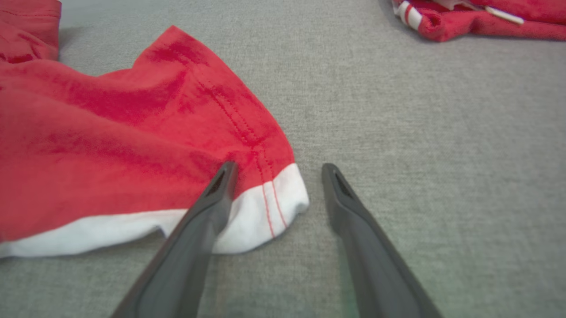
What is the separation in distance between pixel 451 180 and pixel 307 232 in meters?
0.07

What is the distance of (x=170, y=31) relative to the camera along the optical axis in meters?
0.13

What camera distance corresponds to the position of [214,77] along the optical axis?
11.9 cm

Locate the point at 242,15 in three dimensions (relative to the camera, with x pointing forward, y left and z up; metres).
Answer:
(0.194, 0.035, 0.127)

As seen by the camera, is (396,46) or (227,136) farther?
(396,46)

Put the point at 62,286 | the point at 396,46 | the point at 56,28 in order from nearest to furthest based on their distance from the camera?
the point at 62,286 → the point at 396,46 → the point at 56,28

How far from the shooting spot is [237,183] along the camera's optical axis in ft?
0.32

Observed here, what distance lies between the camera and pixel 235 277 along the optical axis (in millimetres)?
79

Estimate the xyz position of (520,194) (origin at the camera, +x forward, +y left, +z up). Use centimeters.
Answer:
(8.6, -10.0, -1.6)

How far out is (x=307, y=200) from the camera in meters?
0.09

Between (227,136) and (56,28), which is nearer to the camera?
(227,136)

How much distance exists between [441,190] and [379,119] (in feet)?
0.14

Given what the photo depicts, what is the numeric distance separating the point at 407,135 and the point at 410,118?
1.2 centimetres

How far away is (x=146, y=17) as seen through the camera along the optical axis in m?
0.22

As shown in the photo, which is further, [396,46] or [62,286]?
[396,46]

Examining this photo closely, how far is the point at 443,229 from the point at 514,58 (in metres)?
0.14

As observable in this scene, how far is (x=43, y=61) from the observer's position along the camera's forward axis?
117 millimetres

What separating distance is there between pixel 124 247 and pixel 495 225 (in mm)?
149

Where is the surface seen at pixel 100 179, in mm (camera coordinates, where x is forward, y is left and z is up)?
(96, 83, -11)

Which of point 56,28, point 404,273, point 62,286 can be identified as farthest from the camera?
point 56,28

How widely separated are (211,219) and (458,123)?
0.12 meters

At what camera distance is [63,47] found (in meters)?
0.19

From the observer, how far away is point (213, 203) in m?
0.08
